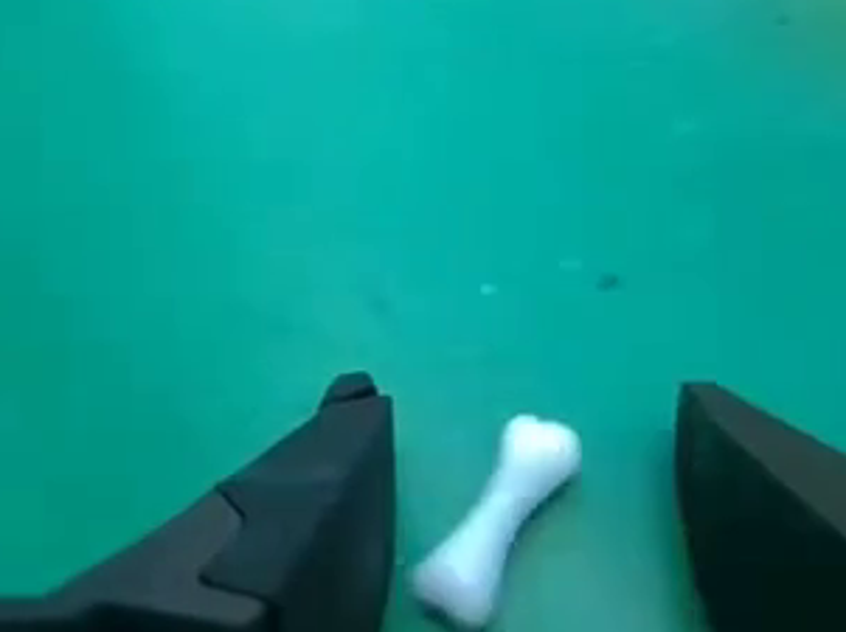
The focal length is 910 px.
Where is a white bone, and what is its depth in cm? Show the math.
Location: (501, 518)
Edges: (436, 622), (556, 422)
Size in the image = sqrt((556 - 436)**2 + (622 - 422)**2) = 233 px
Real size ~ 2.5 cm
Depth = focal length * real size / size in the image = 910 * 2.5 / 233 = 9.8 cm
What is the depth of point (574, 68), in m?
0.148
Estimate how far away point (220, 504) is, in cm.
7.4
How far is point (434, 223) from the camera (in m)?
0.129
